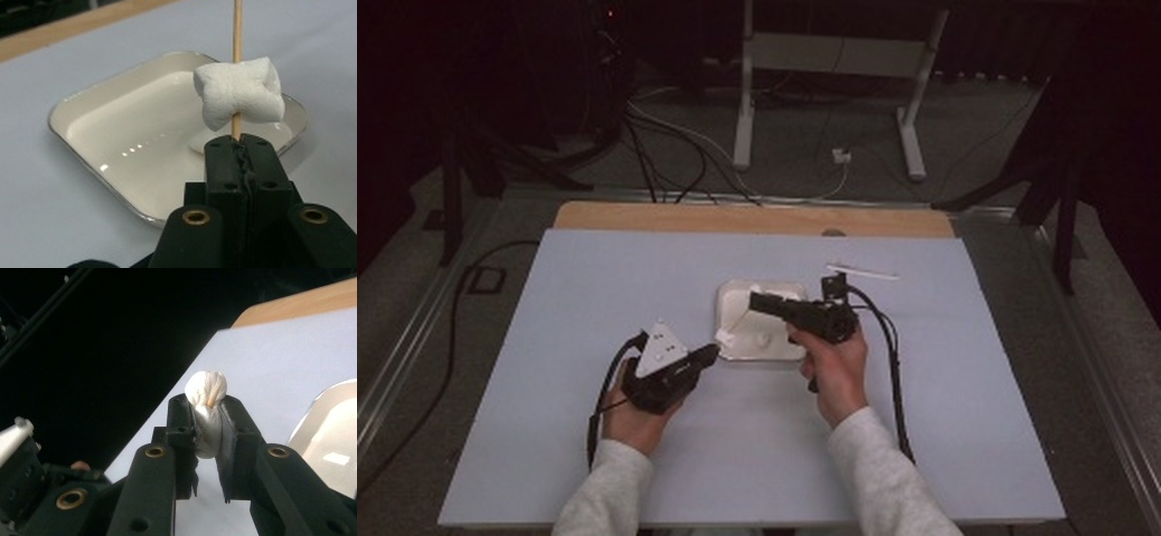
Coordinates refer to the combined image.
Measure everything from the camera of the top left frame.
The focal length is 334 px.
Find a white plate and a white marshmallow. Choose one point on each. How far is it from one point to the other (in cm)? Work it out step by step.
White plate: pixel (110, 123), depth ≈ 26.1 cm
White marshmallow: pixel (239, 94), depth ≈ 11.4 cm
Difference in the image plane ≈ 8.5 cm
Depth difference = 26.1 - 11.4 = 14.7 cm
Distance = sqrt(difference in the image plane^2 + depth difference^2) = sqrt(8.5^2 + 14.7^2) = 17.0 cm
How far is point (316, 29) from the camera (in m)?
0.386
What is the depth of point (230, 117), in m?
0.121
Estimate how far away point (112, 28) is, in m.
0.385
